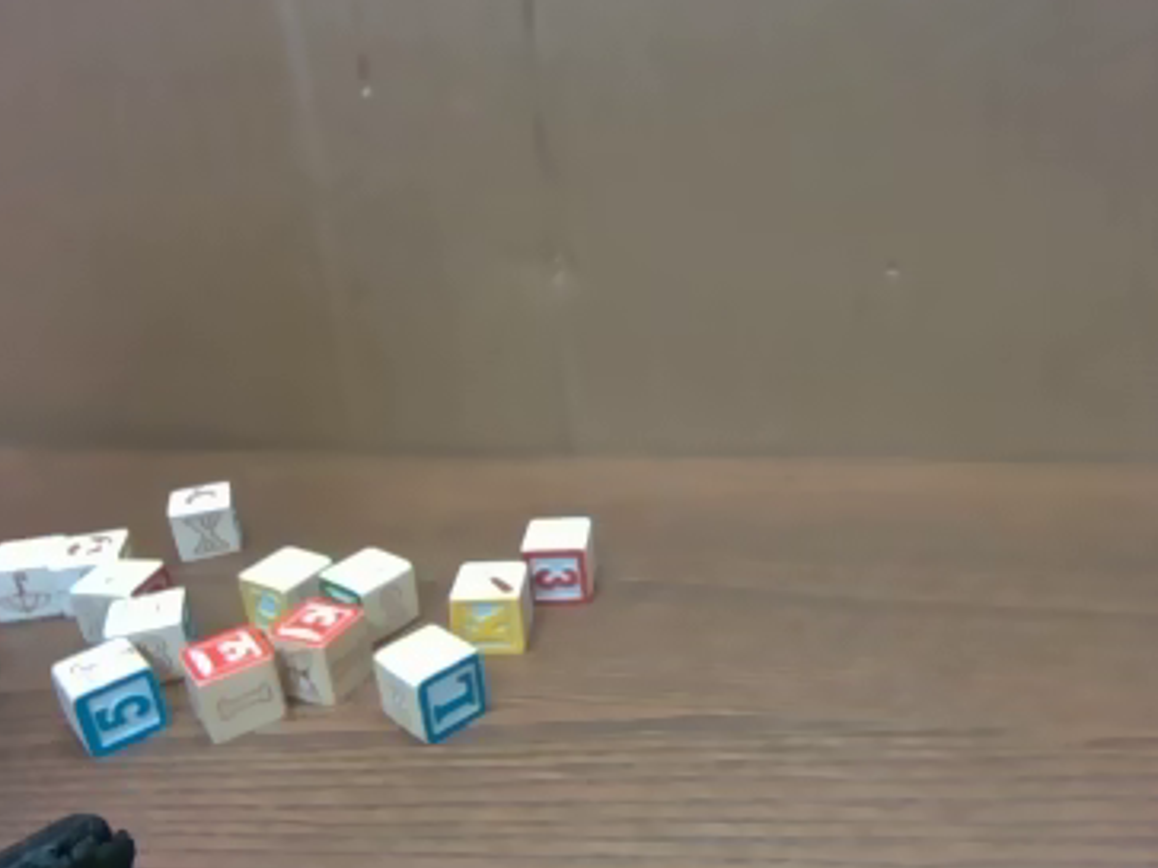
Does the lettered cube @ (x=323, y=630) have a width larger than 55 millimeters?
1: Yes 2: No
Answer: 2
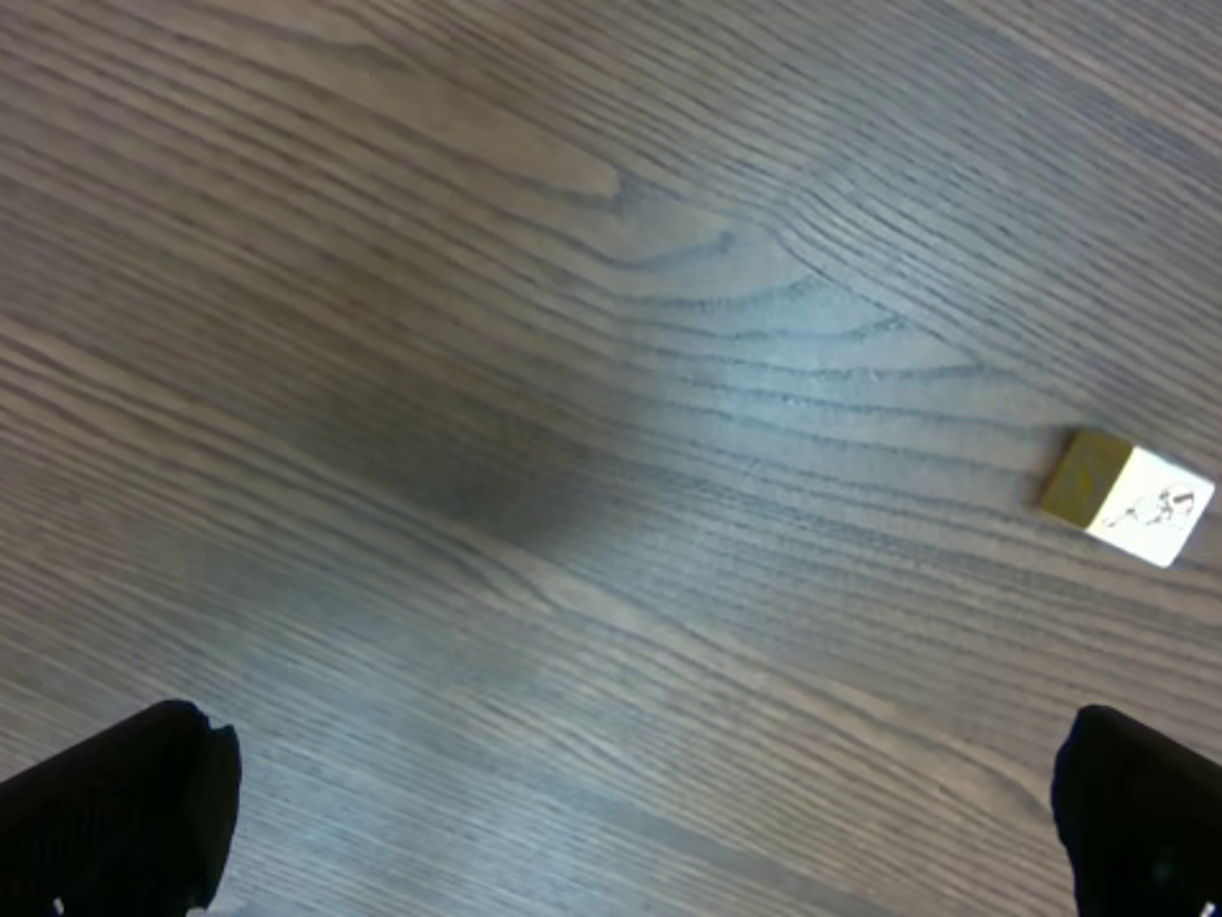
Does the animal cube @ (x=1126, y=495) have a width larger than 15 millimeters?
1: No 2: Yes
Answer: 2
